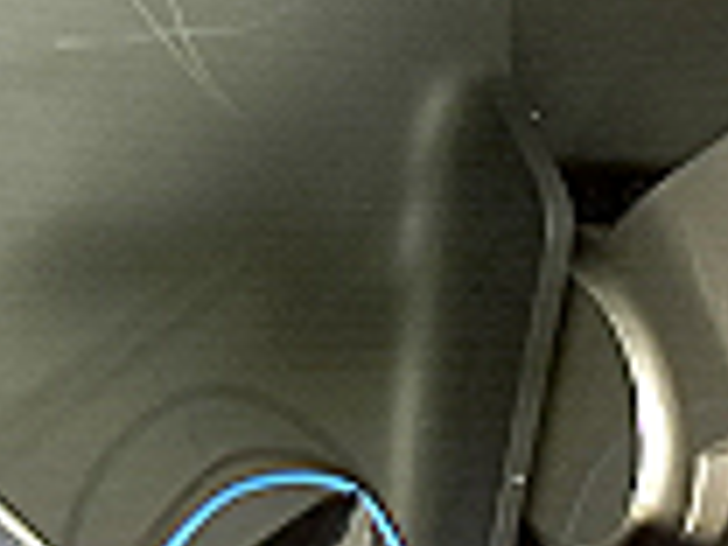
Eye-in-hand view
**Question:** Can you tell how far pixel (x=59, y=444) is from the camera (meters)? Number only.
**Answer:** 0.210

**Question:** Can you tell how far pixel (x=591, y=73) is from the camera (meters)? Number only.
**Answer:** 0.280

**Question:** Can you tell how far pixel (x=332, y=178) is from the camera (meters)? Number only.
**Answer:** 0.221

